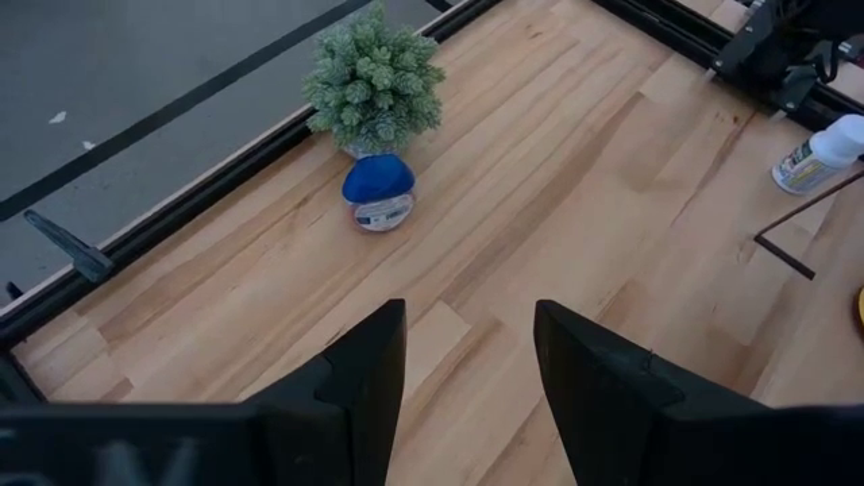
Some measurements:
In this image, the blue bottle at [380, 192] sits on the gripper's left.
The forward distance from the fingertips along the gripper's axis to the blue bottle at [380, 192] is 12 in.
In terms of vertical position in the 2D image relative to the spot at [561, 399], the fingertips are further up.
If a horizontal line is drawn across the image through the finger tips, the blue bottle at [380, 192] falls above it.
